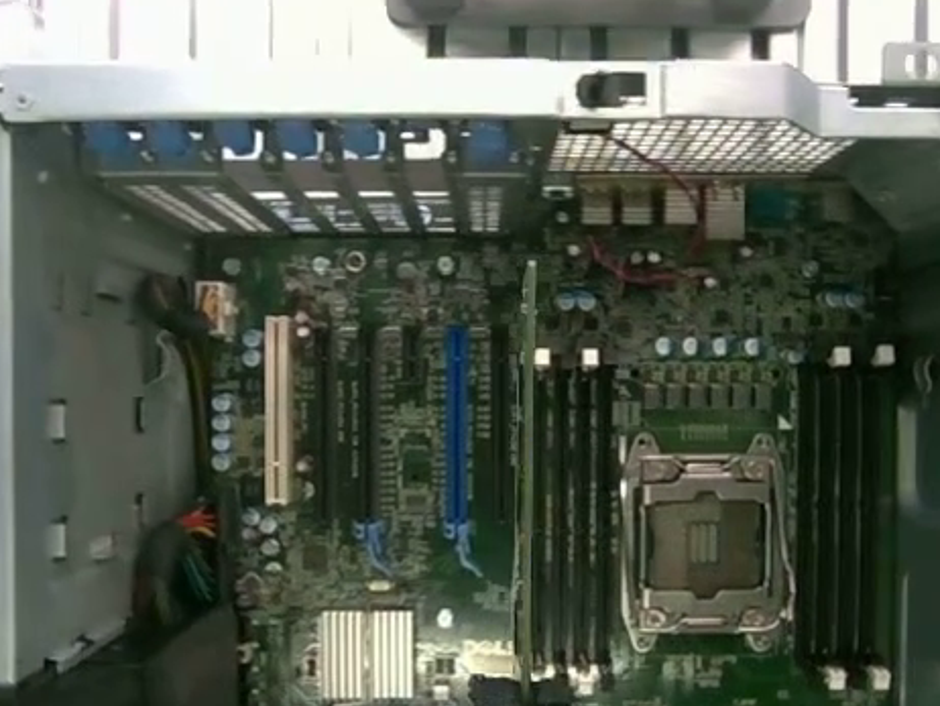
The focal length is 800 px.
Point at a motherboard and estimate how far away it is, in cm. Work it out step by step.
Position in the image: (702, 377)
Opposite edges: (236, 503), (889, 497)
Span in pixels = sqrt((889 - 236)**2 + (503 - 497)**2) = 653 px
True span ~ 30.8 cm
Distance = focal length * true span / span in pixels = 800 * 30.8 / 653 = 37.7 cm
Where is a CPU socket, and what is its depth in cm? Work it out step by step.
Position in the image: (709, 568)
Opposite edges: (703, 455), (708, 631)
Span in pixels = sqrt((708 - 703)**2 + (631 - 455)**2) = 176 px
True span ~ 8.3 cm
Distance = focal length * true span / span in pixels = 800 * 8.3 / 176 = 37.7 cm
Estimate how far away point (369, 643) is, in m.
0.372
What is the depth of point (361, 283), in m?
0.377
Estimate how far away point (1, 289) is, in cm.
23.2
